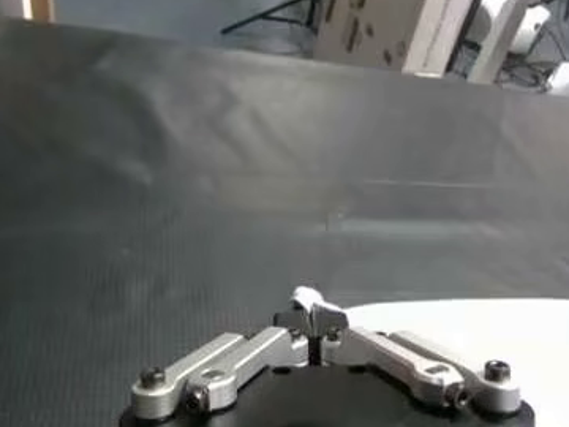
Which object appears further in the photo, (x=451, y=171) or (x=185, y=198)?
(x=451, y=171)

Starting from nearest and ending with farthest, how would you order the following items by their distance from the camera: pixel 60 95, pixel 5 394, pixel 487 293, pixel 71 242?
pixel 5 394, pixel 71 242, pixel 487 293, pixel 60 95

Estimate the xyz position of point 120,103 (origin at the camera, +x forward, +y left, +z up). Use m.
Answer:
(0.329, 0.104, 0.070)

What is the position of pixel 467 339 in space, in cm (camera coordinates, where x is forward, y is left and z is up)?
(24.2, -8.5, -5.8)

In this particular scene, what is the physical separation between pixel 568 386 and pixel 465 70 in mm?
2453

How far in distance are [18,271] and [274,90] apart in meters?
0.219

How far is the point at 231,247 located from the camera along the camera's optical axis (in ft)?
0.861

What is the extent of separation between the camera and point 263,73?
1.293ft

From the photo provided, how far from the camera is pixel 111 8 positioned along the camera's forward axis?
7.210 feet

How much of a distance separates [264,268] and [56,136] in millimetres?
144

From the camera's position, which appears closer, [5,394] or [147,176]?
[5,394]

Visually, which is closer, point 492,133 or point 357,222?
point 357,222

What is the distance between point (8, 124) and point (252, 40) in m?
2.067

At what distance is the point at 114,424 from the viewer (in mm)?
189

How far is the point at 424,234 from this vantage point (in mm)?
300

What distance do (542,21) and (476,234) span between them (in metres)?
2.807

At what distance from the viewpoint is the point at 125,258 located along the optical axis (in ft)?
0.801

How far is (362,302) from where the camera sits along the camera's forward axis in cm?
25.5

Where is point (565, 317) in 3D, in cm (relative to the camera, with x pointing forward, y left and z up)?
(25.8, -14.0, -5.1)

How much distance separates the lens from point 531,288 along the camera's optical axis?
0.286m

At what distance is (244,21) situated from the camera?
2221 mm

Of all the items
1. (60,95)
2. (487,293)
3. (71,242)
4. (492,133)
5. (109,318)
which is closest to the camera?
(109,318)
